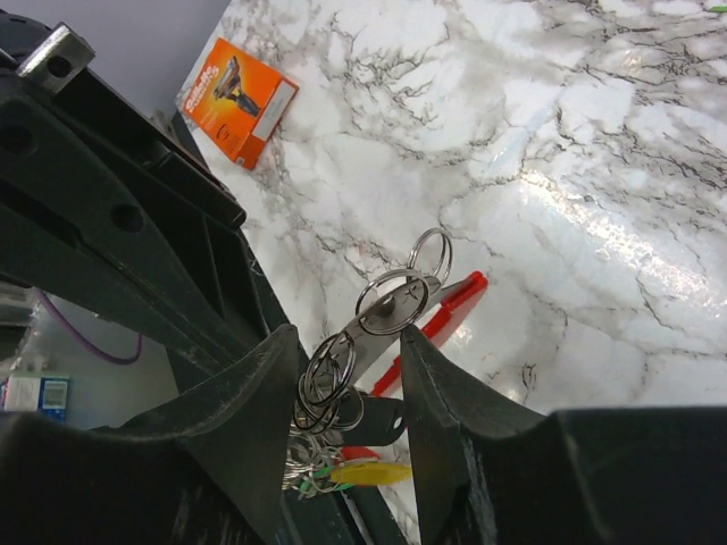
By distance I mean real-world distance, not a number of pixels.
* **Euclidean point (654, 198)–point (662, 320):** 6 centimetres
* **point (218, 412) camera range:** 8 centimetres
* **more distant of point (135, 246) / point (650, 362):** point (650, 362)
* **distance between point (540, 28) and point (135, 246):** 28 centimetres
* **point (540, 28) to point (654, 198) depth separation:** 6 centimetres
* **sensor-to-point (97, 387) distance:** 59 centimetres
